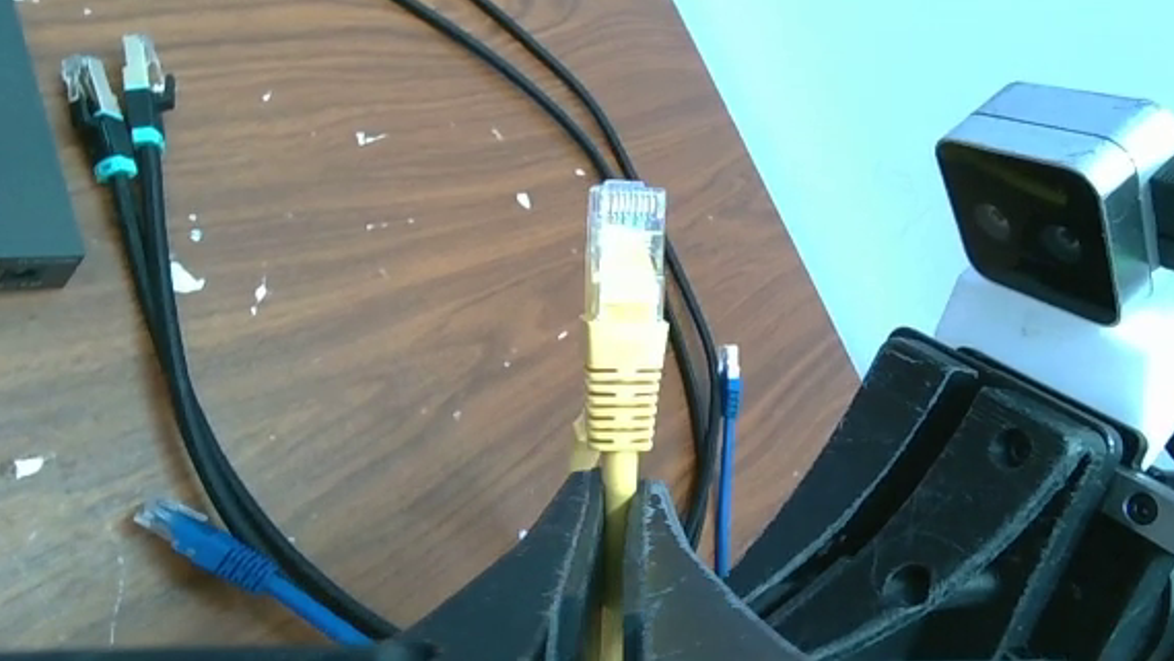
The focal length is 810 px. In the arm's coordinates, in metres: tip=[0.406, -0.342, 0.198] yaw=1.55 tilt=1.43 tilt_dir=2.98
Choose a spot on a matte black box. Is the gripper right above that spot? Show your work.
Matte black box: pixel (38, 248)
Where the gripper would land: (239, 640)
Error right in the image ≈ -0.093 m
Error up in the image ≈ 0.093 m
Image right, in the arm's axes = (cos(yaw), sin(yaw)) = (cos(1.55), sin(1.55)) = (0.021, 1.000)
Image up, in the arm's axes = (-sin(yaw), cos(yaw)) = (-1.000, 0.021)
Move = error right · image right + error up · image up = -0.093 · (0.021, 1.000) + 0.093 · (-1.000, 0.021) = (-0.095, -0.091) m
New position = tip + move = (0.406, -0.342) + (-0.095, -0.091) = (0.311, -0.433) m
Length of the move = √((-0.095)² + (-0.091)²) = 0.132 m
Lined up (within 0.02 m)? 0.132 ≥ 0.02, so no
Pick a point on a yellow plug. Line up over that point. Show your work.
Yellow plug: pixel (629, 211)
Where the gripper would land: (239, 640)
Error right in the image ≈ -0.028 m (measured parallel to the ground, though from here the point appears right of the landing spot)
Error up in the image ≈ 0.032 m
Image right, in the arm's axes = (cos(yaw), sin(yaw)) = (cos(1.55), sin(1.55)) = (0.021, 1.000)
Image up, in the arm's axes = (-sin(yaw), cos(yaw)) = (-1.000, 0.021)
Move = error right · image right + error up · image up = -0.028 · (0.021, 1.000) + 0.032 · (-1.000, 0.021) = (-0.033, -0.027) m
New position = tip + move = (0.406, -0.342) + (-0.033, -0.027) = (0.373, -0.369) m
Length of the move = √((-0.033)² + (-0.027)²) = 0.043 m
Lined up before the move (within 0.02 m)? 0.043 ≥ 0.02, so no
